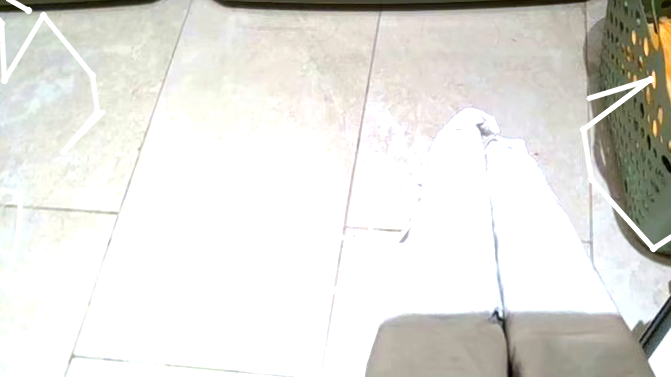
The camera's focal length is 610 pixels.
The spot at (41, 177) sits 961 mm from the camera.
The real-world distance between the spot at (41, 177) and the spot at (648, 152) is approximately 839 mm.
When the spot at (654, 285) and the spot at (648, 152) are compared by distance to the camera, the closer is the spot at (648, 152).
